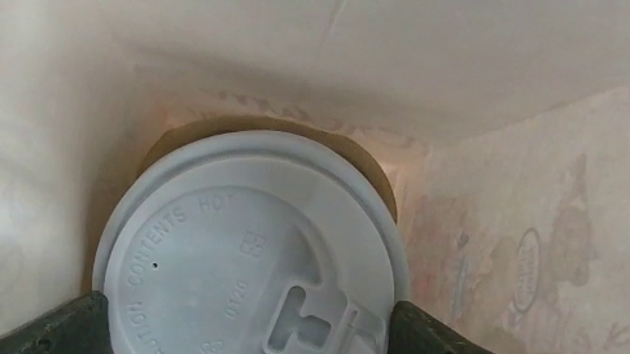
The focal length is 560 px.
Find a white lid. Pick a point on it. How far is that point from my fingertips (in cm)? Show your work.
Where the fingertips would meet: at (246, 309), depth ≈ 14.9 cm
White lid: at (249, 271), depth ≈ 14.5 cm
Ahead = object depth - fingertip depth = 14.5 - 14.9 = -0.4 cm
Right of the fingertips ≈ 0.1 cm
Down from the fingertips ≈ -1.0 cm
Straight-line distance = √(ahead² + right² + down²) = √((-0.4)² + 0.1² + (-1.0)²) = 1.1 cm
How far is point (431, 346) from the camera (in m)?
0.108
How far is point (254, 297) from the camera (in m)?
0.145
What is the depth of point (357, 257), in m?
0.143
